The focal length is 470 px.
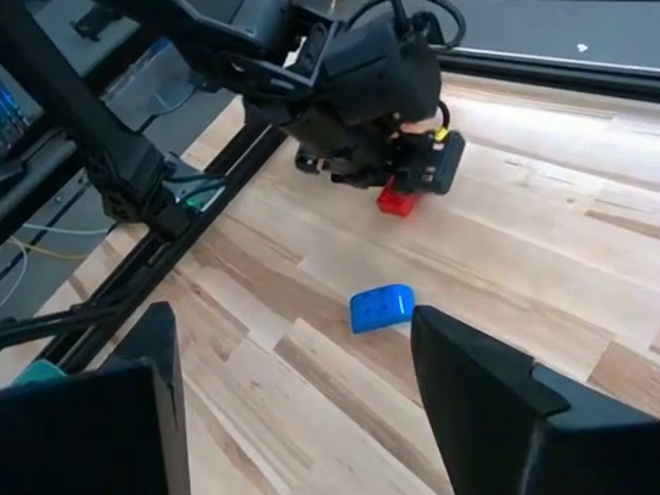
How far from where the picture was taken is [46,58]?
407 mm

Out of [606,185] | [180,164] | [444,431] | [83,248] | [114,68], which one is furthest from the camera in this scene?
[83,248]

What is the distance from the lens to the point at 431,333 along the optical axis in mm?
94

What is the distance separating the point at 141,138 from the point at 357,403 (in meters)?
0.376

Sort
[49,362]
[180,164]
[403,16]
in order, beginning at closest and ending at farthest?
1. [403,16]
2. [49,362]
3. [180,164]

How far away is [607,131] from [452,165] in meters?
0.179

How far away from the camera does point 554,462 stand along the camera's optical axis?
0.193ft

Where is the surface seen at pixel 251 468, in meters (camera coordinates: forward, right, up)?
(0.422, -0.072, -0.202)

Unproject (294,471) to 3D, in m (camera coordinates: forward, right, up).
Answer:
(0.404, -0.031, -0.195)

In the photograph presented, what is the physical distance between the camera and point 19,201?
830mm

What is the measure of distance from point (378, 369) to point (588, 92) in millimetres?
360

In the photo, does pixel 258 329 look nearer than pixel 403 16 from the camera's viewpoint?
No

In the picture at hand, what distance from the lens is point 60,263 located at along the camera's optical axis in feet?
7.659

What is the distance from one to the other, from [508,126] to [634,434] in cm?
51.8

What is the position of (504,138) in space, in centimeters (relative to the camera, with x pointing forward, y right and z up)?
(50.9, 18.7, 11.7)

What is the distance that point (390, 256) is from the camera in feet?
1.598

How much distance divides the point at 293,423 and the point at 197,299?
217 mm

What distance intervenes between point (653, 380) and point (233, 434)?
0.352 meters

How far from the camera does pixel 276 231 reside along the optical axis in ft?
1.896

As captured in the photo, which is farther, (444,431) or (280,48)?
(280,48)

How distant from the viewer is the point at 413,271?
465 mm

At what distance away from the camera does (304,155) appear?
0.510 meters

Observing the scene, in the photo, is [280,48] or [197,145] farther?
[197,145]
